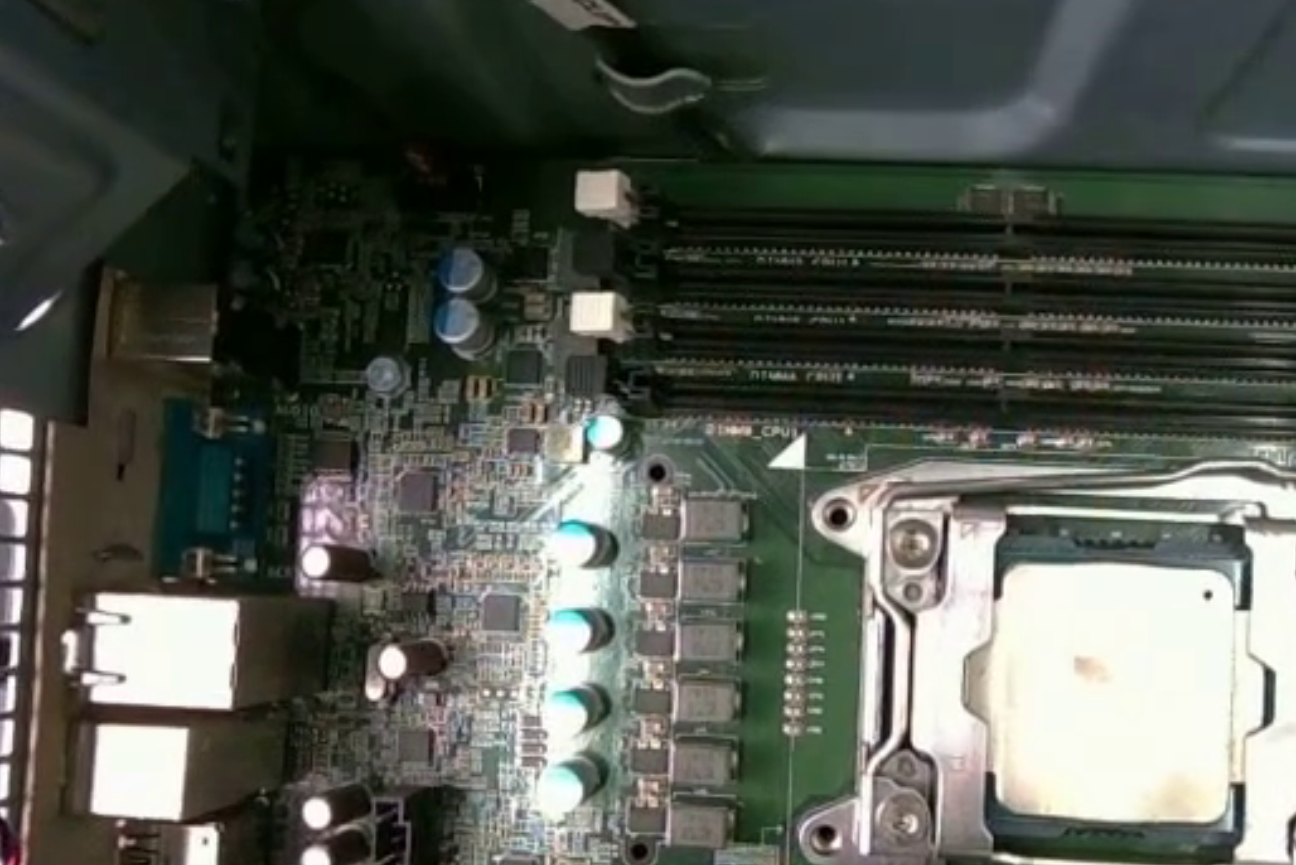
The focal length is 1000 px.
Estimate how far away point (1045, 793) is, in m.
0.164
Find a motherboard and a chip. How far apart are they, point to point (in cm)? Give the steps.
Motherboard: at (1002, 556), depth ≈ 16.8 cm
Chip: at (709, 518), depth ≈ 16.9 cm
Offset across the image ≈ 5.0 cm
Depth offset = 16.9 - 16.8 = 0.1 cm
Total distance = √(offset across the image² + depth offset²) = √(5.0² + 0.1²) = 5.0 cm
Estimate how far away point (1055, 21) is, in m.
0.140
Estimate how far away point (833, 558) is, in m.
0.174
